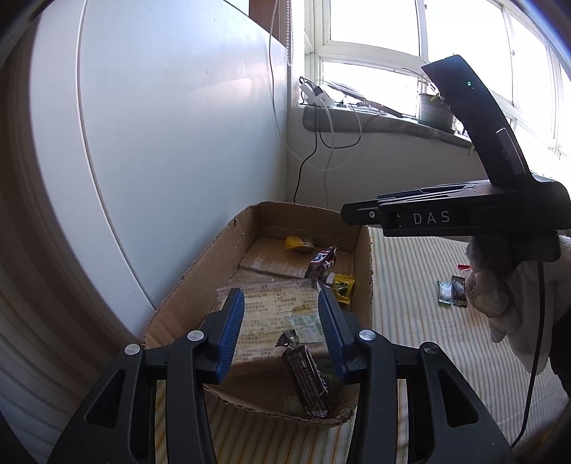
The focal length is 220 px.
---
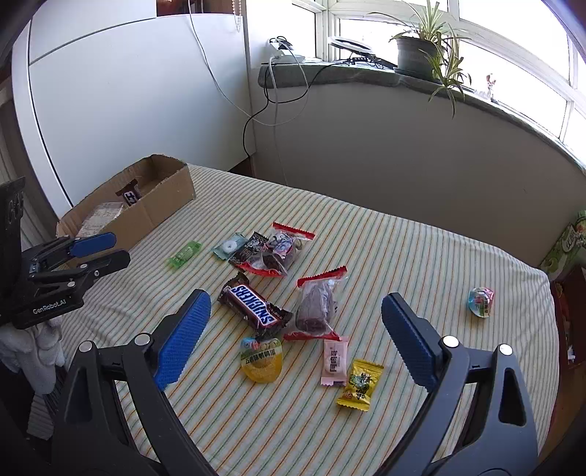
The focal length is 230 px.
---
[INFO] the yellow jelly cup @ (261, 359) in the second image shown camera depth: 16.6 centimetres
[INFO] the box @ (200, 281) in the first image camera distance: 21.9 centimetres
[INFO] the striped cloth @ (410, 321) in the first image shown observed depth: 21.8 centimetres
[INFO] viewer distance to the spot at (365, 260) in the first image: 24.2 centimetres
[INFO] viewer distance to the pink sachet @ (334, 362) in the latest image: 17.1 centimetres
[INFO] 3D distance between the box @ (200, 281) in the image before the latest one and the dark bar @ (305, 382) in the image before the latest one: 14.8 centimetres
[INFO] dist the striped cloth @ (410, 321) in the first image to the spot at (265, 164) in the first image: 41.5 centimetres
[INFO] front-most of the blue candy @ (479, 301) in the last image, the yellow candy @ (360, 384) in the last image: The yellow candy
